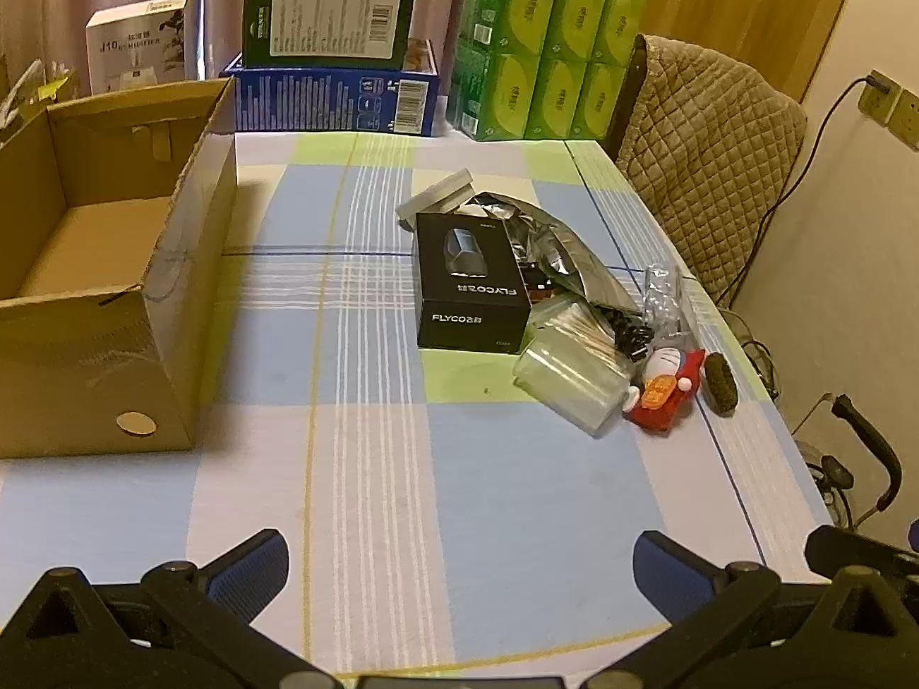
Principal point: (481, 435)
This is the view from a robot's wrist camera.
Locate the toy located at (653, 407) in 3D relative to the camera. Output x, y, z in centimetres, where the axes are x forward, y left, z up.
(35.0, -13.4, 0.0)
